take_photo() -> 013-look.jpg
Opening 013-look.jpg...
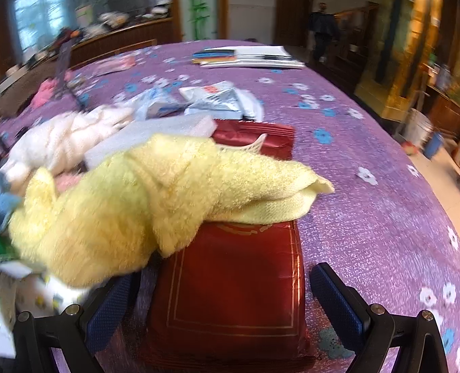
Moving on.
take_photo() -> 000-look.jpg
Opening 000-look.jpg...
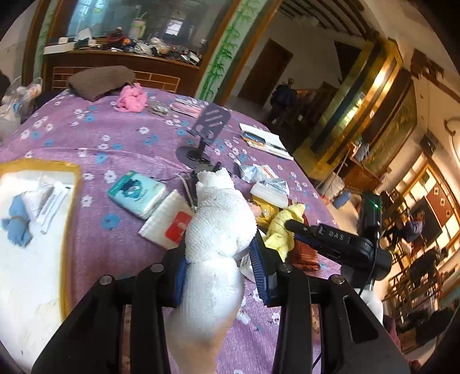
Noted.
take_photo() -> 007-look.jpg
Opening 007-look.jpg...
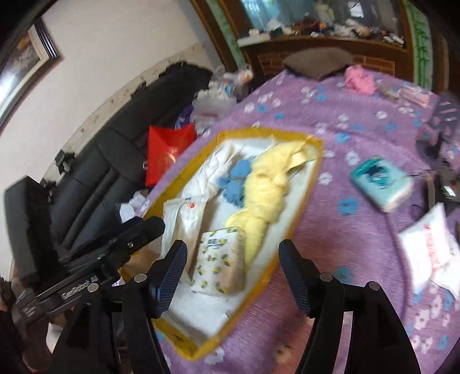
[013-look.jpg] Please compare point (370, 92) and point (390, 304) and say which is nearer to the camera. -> Point (390, 304).
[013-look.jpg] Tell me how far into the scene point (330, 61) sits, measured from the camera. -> ~231.6 centimeters.
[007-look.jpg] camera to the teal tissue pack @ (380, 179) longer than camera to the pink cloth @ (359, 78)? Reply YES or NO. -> NO.
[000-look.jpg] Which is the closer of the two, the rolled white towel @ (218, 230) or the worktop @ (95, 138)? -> The rolled white towel.
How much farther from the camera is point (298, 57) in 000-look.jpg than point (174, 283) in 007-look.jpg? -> 334.8 centimeters.
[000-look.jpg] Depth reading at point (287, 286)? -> ~6.5 centimeters.
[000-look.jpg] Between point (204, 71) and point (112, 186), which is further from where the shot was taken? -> Point (204, 71).
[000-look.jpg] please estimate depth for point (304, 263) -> ~27.7 centimeters.
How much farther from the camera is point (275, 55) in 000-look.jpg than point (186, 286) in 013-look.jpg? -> 345.0 centimeters.
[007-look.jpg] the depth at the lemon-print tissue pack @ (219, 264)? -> ~17.0 centimeters.
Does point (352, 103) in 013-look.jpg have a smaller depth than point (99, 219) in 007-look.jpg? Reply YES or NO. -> YES.
